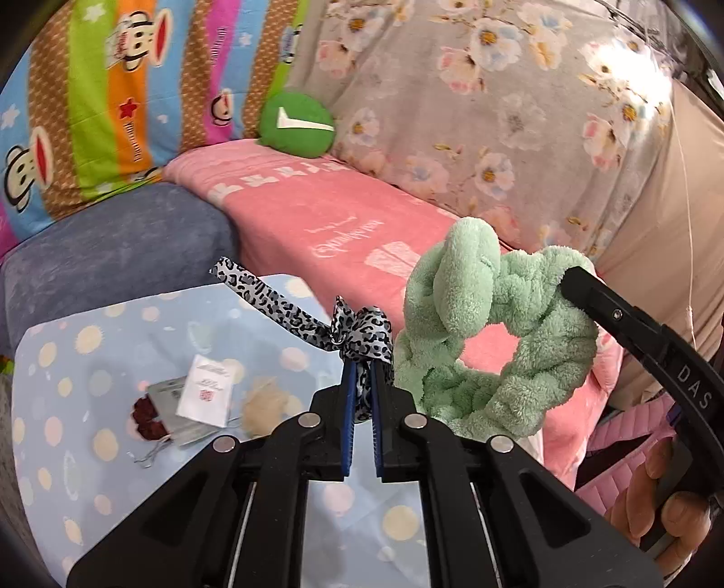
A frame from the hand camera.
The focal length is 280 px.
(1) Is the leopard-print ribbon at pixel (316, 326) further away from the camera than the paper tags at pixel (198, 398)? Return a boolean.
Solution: False
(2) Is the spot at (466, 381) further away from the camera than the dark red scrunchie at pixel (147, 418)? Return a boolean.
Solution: False
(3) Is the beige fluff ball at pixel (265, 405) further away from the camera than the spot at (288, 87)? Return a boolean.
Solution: False
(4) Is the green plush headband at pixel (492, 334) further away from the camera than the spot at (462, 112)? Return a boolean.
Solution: False
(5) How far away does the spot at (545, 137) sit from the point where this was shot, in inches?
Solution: I'd say 27.9 inches.
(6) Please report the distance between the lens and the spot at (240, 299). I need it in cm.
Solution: The camera is 49.0 centimetres from the spot at (240, 299).
